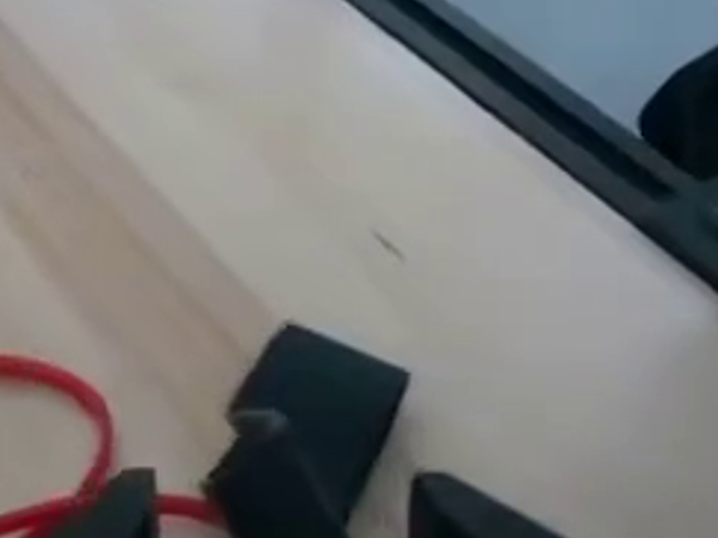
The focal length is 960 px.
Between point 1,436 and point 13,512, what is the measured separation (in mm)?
14

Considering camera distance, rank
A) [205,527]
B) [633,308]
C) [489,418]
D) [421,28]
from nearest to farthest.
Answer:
[205,527]
[489,418]
[633,308]
[421,28]

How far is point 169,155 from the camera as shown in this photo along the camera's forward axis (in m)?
0.178

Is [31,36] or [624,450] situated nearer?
[624,450]

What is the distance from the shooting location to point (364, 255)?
0.167 m

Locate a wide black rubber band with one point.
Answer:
(296, 486)

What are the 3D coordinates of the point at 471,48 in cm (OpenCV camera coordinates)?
(2.3, -4.7, 21.6)

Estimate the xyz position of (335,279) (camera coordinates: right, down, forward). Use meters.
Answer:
(-0.004, 0.002, 0.162)

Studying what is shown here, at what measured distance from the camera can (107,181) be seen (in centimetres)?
17.1

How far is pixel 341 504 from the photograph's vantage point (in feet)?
0.401

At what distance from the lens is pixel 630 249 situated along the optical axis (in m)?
0.178

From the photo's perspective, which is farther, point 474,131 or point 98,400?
point 474,131

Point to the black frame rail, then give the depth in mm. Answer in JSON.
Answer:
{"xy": [548, 101], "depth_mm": 206}

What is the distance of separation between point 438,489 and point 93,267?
7.8cm

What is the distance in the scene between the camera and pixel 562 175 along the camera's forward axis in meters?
0.190

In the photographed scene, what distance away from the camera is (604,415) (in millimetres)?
151

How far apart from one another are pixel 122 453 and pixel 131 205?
52 mm

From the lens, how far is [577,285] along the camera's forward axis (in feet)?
0.557
